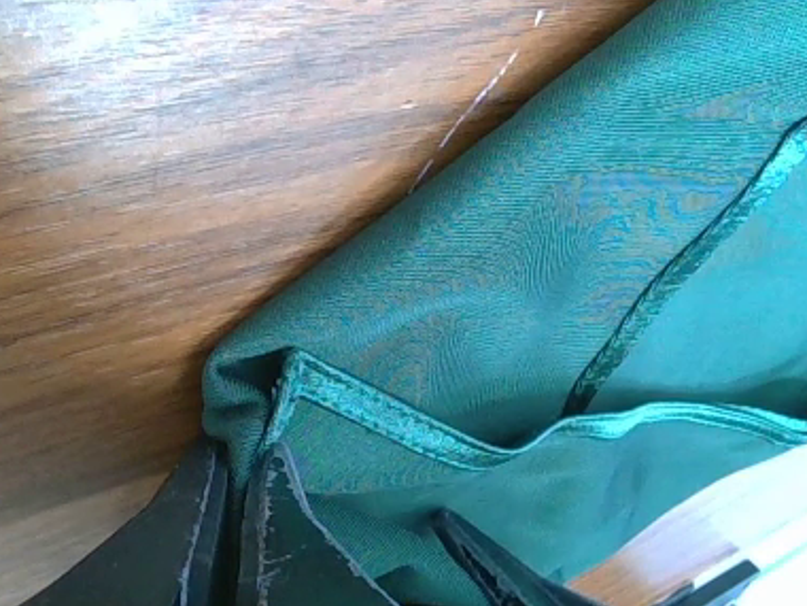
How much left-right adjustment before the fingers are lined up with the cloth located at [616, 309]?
I'd say 8.5 cm to the right.
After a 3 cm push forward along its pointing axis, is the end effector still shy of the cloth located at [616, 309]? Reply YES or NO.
YES
